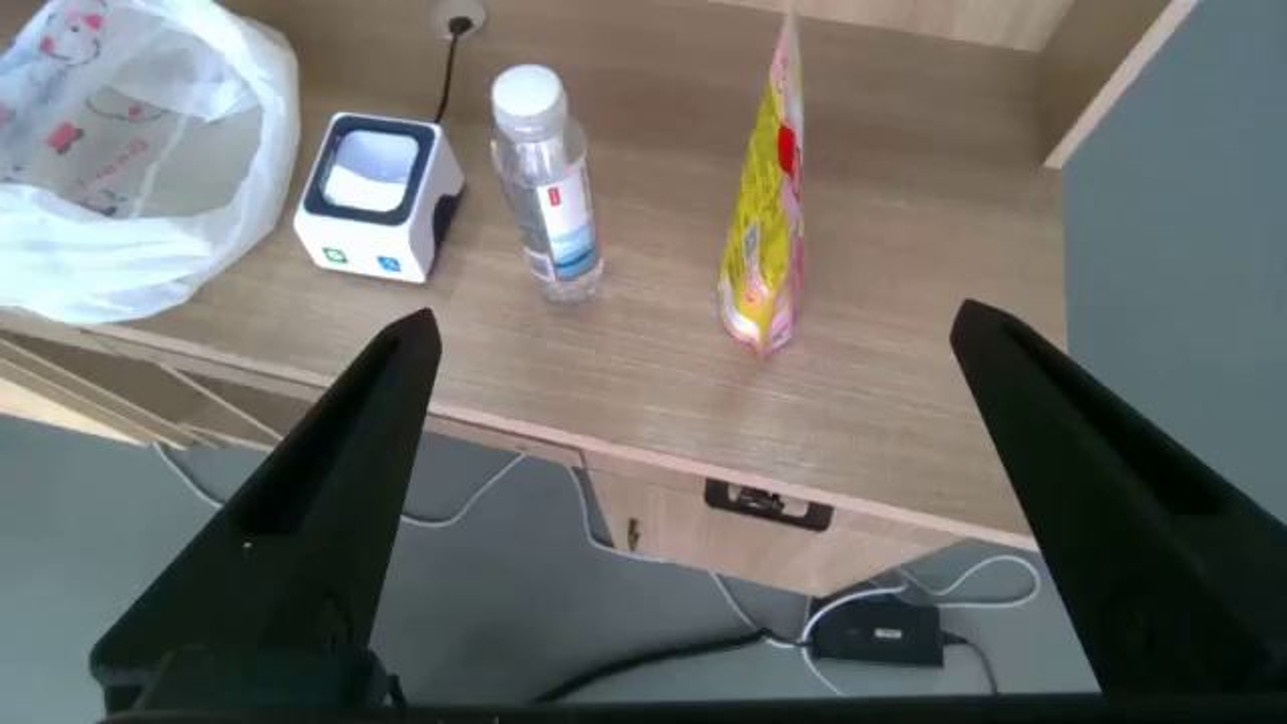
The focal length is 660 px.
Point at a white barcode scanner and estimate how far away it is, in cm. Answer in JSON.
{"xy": [387, 179], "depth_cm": 49.7}
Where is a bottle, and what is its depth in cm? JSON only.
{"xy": [537, 141], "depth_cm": 36.2}
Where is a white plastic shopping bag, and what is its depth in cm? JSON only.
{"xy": [149, 83], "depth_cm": 61.2}
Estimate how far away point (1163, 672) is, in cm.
7.1
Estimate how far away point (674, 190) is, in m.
0.563
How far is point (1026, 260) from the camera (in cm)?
53.7
